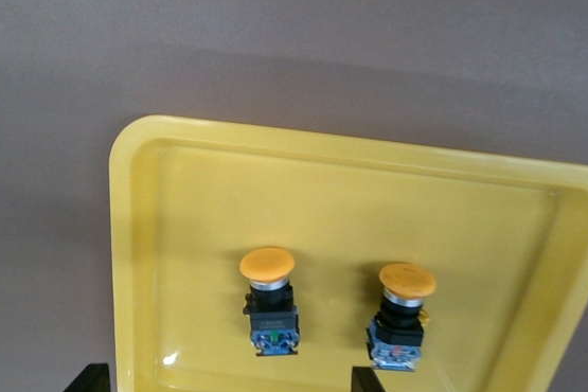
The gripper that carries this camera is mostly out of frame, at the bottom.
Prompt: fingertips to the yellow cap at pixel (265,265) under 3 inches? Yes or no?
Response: no

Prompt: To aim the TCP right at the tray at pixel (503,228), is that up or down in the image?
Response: up

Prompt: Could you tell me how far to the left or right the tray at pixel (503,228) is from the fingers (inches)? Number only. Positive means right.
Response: 7.4

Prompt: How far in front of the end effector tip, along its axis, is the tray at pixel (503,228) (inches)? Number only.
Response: 5.3

